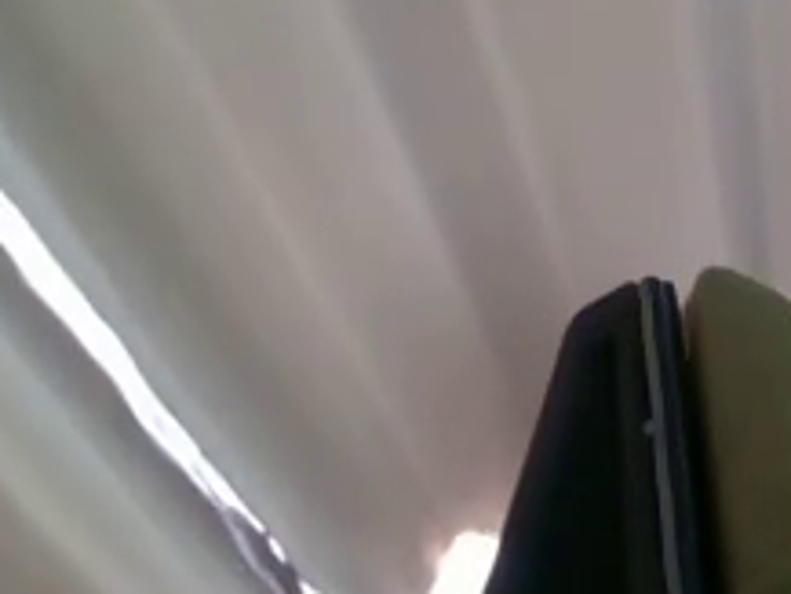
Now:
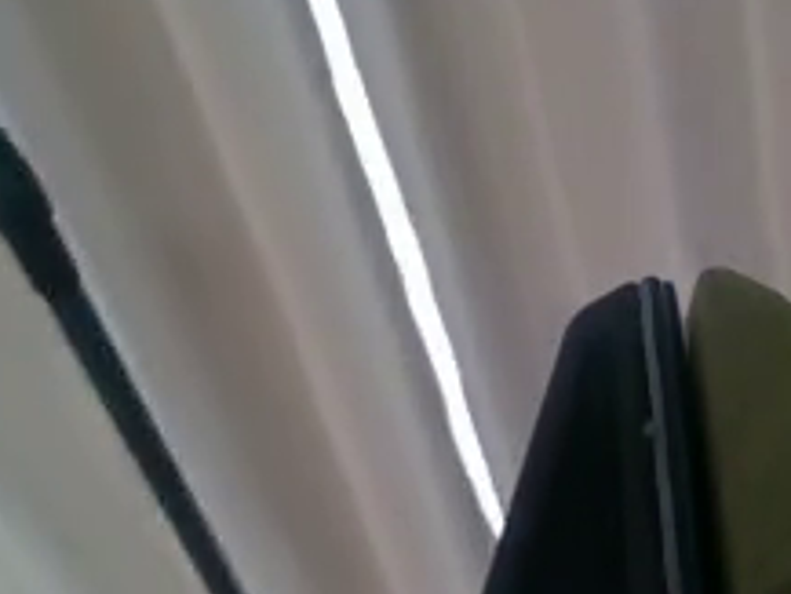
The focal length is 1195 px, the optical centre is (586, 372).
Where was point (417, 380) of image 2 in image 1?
[65, 368]
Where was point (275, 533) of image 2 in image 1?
out of view
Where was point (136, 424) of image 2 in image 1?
out of view
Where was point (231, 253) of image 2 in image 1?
out of view
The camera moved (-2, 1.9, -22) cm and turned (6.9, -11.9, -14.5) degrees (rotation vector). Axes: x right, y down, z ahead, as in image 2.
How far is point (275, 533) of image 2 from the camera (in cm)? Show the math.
Same point in image 1: out of view, so can't triangulate
Depth by eye ≈ 107.4 cm
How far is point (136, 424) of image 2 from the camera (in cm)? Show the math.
Same point in image 1: out of view, so can't triangulate
Depth by eye ≈ 71.5 cm
